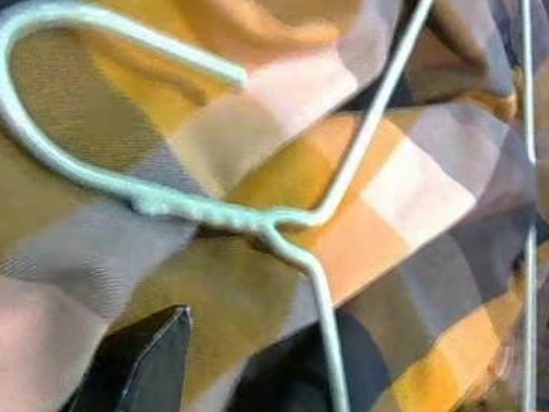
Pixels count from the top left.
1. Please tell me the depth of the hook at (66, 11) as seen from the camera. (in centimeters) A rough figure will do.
I'd estimate 10 centimeters.
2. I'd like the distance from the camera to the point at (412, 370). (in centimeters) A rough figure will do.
Somewhere near 17 centimeters.
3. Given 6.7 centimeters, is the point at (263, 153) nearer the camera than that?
no
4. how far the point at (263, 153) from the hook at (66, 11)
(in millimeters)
It's about 48 millimeters.
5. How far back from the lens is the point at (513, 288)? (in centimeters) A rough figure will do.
Roughly 22 centimeters.
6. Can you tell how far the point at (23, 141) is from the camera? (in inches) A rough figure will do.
Its depth is about 4 inches.
